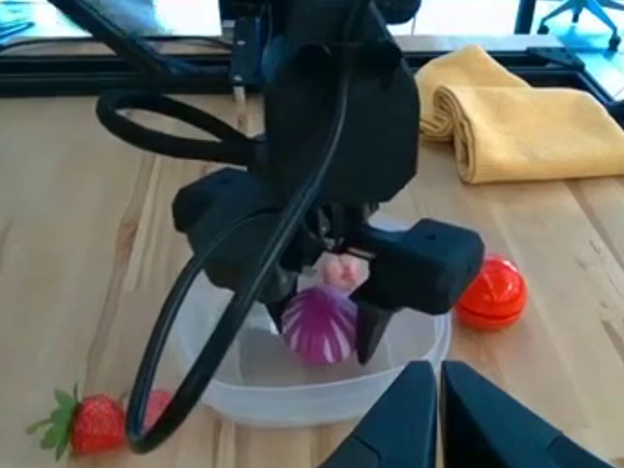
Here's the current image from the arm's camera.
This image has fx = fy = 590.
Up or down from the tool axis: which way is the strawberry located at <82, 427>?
down
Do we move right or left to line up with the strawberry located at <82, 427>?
left
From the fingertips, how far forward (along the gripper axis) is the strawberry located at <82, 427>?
about 18.7 centimeters
